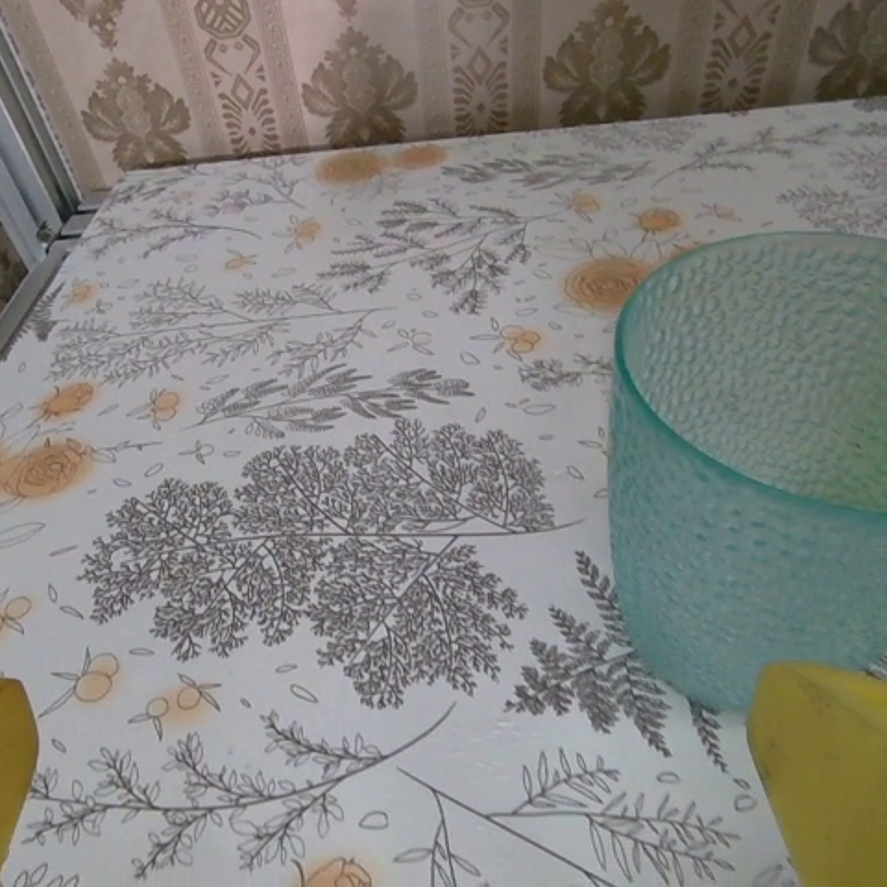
Lateral offset, tool tip to the teal cup at (786, 461)?
=> right 10.0cm
What is the remaining forward travel for the fingers to reach the teal cup at (786, 461)?
=> 9.0cm
